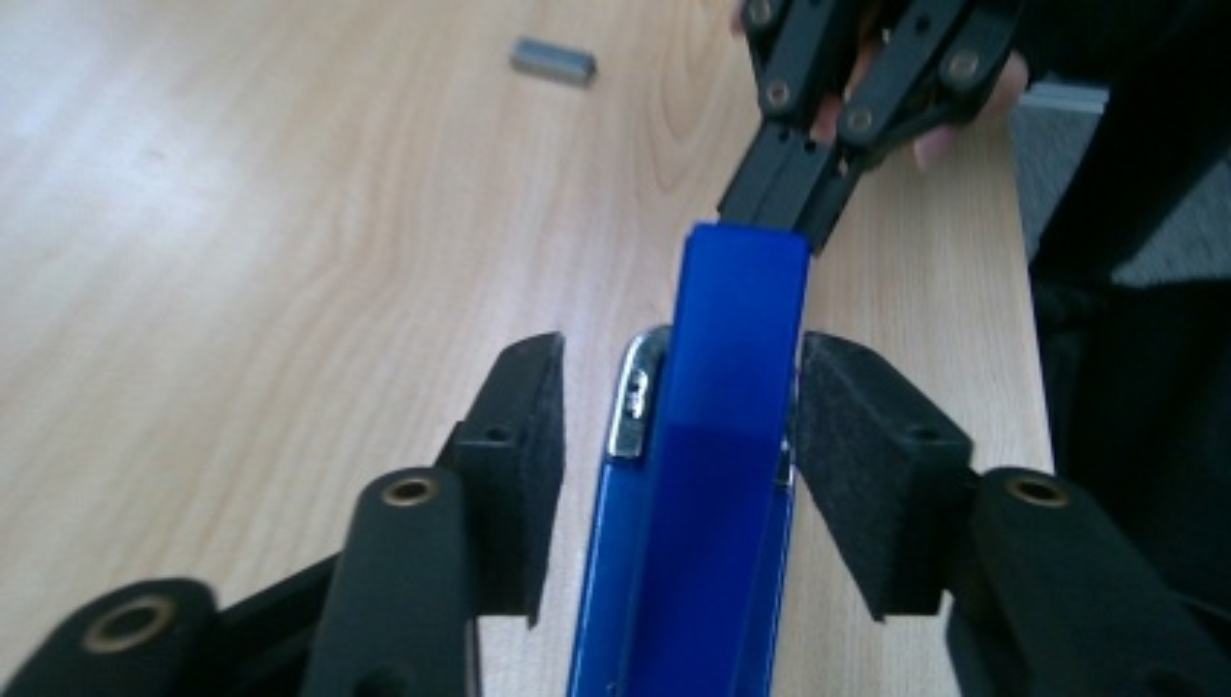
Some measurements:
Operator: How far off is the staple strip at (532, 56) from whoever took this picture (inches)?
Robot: about 10.7 inches
